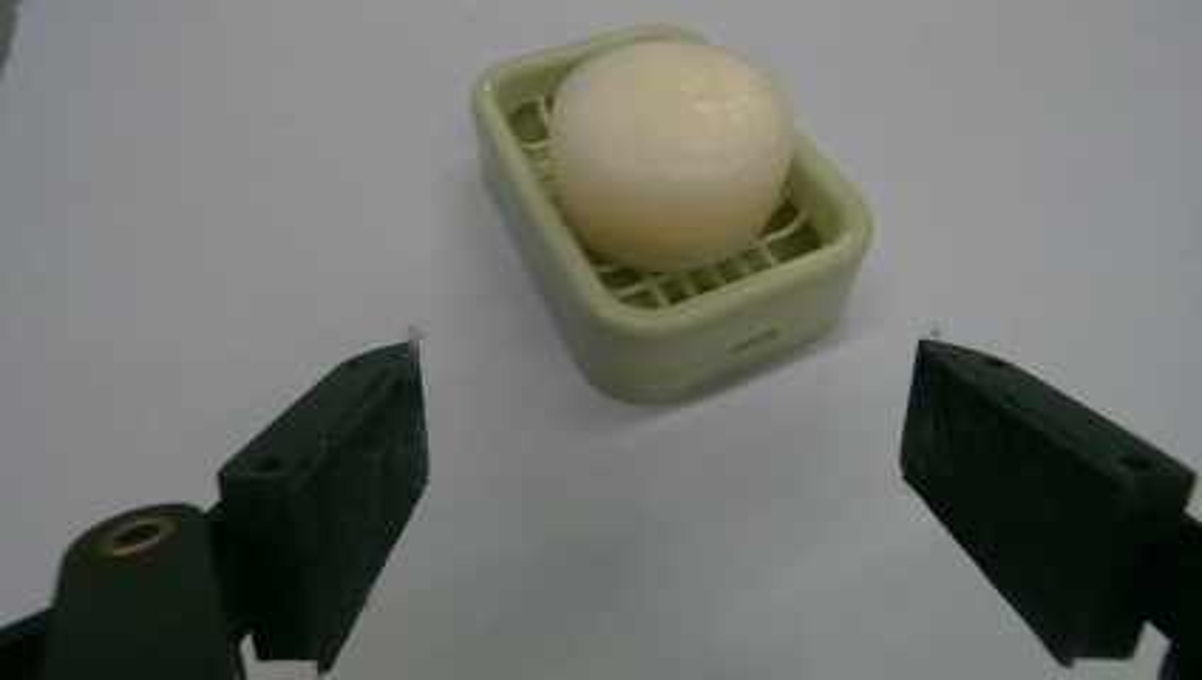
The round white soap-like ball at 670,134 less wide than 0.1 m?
yes
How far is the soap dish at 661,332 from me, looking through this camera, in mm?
147 mm
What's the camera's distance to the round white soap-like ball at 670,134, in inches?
6.0 in
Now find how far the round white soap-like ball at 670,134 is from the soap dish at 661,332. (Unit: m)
0.050 m
